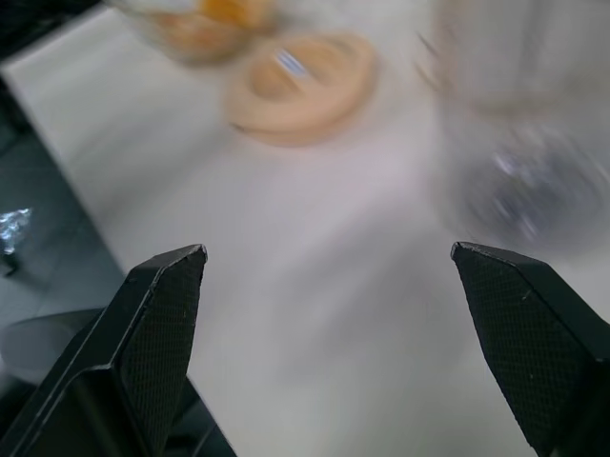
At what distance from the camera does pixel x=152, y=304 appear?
That's 0.066 metres.

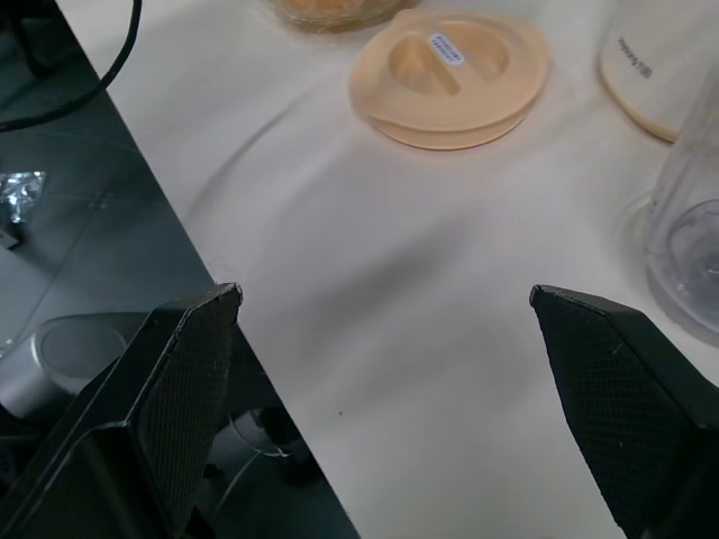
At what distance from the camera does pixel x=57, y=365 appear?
That's 0.314 metres.

